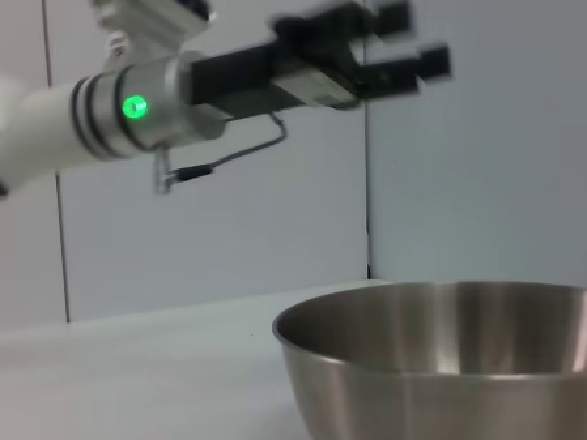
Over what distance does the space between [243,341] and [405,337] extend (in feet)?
0.94

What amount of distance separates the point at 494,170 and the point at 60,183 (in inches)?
18.35

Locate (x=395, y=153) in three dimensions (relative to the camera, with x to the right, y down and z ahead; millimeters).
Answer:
(129, -85, 998)

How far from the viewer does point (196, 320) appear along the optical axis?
0.87 metres

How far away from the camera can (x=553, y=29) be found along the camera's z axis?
759 mm

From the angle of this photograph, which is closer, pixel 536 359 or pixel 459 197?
pixel 536 359

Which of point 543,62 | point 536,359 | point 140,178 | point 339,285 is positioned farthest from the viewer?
point 339,285

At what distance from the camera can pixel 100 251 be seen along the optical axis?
0.89 metres

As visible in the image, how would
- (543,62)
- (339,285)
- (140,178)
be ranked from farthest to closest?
(339,285) > (140,178) > (543,62)

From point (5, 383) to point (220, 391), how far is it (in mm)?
188

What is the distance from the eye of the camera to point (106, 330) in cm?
84.8

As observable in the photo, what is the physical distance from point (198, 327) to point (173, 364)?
14.4 cm

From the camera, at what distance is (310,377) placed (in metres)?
0.39

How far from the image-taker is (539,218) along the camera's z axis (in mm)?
803

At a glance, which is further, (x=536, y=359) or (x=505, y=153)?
(x=505, y=153)

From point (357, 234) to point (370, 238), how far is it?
25 mm

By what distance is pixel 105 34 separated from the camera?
86.4 cm

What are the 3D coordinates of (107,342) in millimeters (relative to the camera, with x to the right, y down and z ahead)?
(-184, 122, 795)

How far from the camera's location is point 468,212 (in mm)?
893

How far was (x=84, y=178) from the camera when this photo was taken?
0.87 meters

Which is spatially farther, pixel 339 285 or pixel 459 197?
pixel 339 285

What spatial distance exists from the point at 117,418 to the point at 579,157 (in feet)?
1.57

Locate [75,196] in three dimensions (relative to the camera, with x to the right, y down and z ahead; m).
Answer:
(-0.236, -0.025, 0.869)
